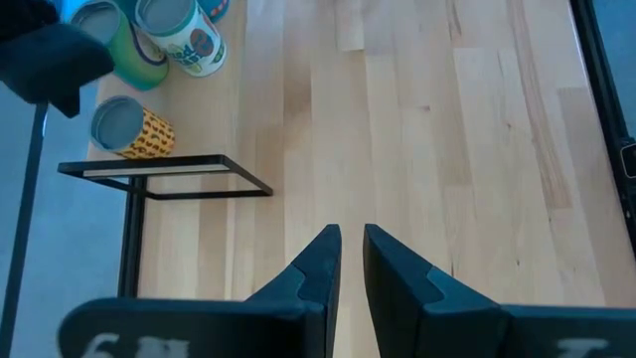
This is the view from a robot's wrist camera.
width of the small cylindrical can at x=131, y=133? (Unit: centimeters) 5.9
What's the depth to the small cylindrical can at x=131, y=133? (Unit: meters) 0.343
